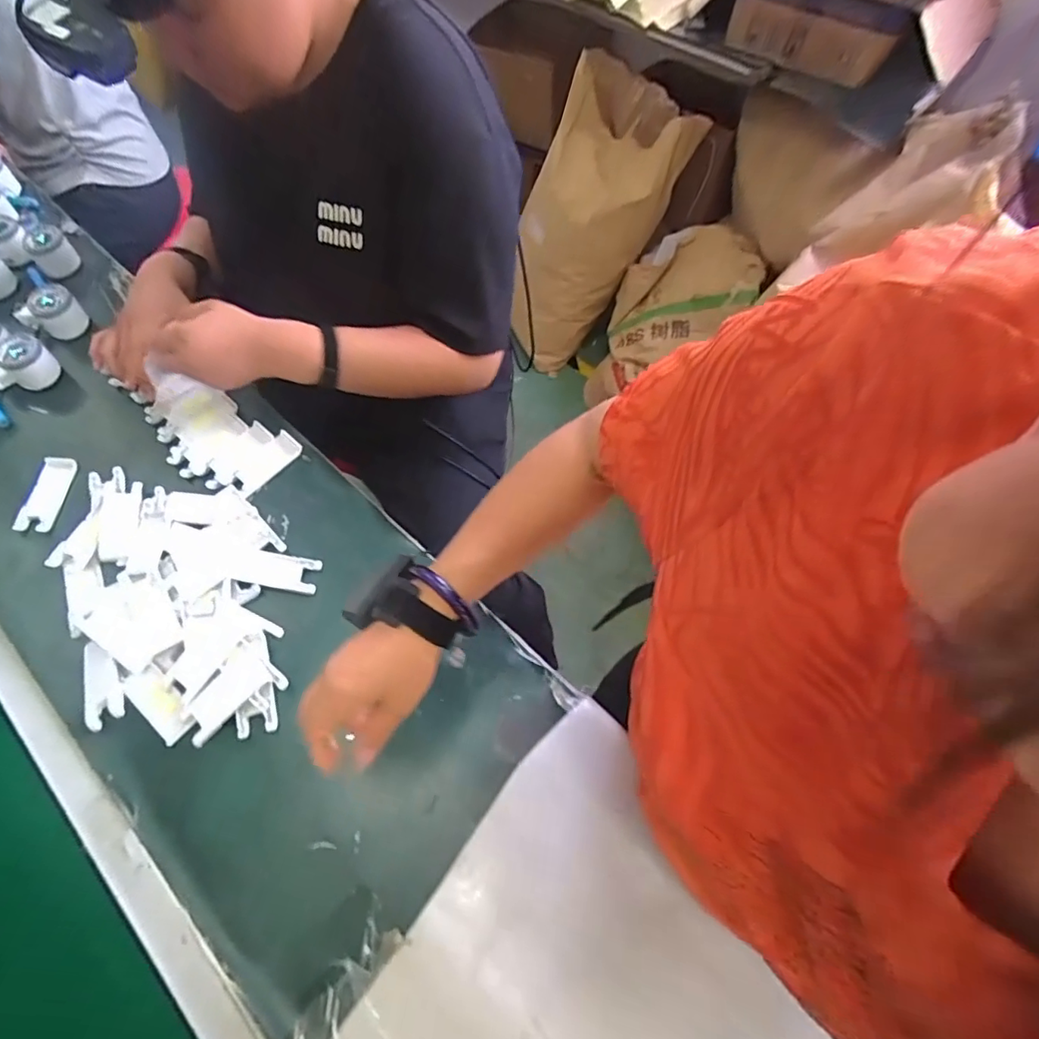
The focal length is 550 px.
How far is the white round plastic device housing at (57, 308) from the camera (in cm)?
79.7
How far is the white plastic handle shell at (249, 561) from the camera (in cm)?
64.0
